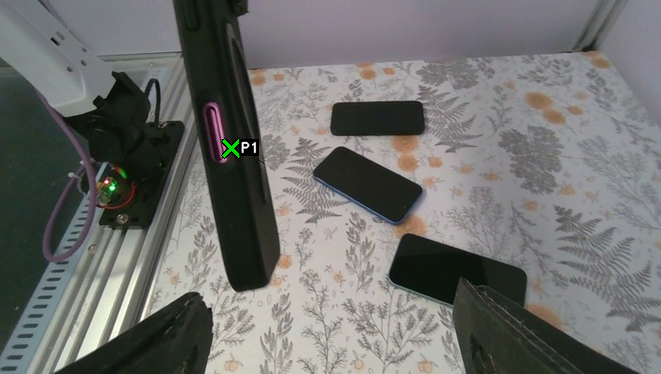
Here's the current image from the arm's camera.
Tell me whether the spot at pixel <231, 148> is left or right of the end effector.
Left.
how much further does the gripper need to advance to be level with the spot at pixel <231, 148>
Roughly 1.0 in.
